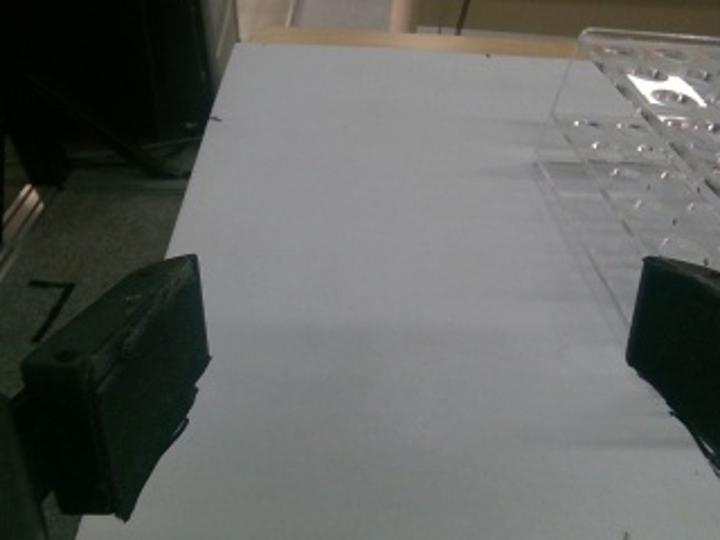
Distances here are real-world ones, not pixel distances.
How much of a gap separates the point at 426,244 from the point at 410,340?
0.058 m

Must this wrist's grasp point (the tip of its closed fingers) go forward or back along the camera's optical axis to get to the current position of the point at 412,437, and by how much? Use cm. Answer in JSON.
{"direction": "forward", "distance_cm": 4.5}

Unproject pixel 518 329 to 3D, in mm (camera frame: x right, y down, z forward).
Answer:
(63, 24, 192)

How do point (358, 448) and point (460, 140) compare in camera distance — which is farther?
point (460, 140)

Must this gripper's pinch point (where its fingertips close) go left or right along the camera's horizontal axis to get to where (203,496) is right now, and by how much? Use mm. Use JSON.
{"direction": "left", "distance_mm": 56}

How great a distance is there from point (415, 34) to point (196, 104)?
1080 millimetres

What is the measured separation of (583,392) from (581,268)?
0.223ft

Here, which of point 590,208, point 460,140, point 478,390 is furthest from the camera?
point 460,140

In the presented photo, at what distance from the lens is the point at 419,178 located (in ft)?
0.865

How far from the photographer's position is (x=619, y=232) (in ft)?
0.792

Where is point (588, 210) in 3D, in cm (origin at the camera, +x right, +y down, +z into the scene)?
(12.0, -3.1, 25.4)

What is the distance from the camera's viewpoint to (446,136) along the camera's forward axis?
299mm

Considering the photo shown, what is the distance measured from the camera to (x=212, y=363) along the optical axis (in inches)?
6.75

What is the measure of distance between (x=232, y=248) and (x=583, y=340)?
0.493 ft

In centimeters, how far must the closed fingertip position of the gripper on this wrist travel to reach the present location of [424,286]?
9.6

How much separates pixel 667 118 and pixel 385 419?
153 mm

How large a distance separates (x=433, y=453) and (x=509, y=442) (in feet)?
0.086

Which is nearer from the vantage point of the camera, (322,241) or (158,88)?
(322,241)

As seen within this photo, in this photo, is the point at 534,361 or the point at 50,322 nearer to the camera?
the point at 534,361

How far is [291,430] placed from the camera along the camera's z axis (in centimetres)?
15.5

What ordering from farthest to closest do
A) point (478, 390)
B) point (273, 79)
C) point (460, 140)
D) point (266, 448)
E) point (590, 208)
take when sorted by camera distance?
1. point (273, 79)
2. point (460, 140)
3. point (590, 208)
4. point (478, 390)
5. point (266, 448)

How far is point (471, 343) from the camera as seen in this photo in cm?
18.6

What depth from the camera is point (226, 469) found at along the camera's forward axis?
0.145 metres

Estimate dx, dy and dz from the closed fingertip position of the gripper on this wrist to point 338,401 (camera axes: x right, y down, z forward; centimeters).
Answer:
(-1.8, 4.2, 5.3)

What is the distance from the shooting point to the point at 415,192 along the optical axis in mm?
254

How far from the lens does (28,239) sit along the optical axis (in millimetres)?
1176

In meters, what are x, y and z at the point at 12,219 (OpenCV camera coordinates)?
(-0.869, -0.127, 1.224)
